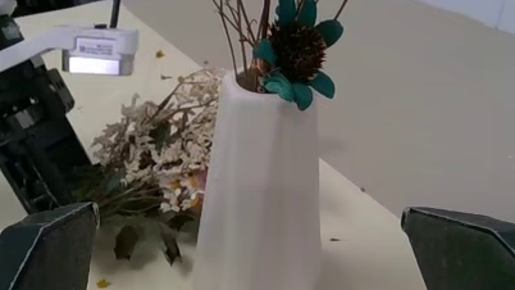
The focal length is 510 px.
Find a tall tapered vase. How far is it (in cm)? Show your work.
Position in the image: (259, 234)
Edges: (205, 198), (318, 215)
Apparent size = sqrt((318 - 205)**2 + (215 - 198)**2) = 114 px
Real size ~ 5.9 cm
Distance from the camera = focal length * real size / apparent size = 510 * 5.9 / 114 = 26.4 cm
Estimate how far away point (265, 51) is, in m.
0.204
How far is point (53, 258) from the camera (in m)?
0.077
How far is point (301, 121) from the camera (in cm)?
23.1
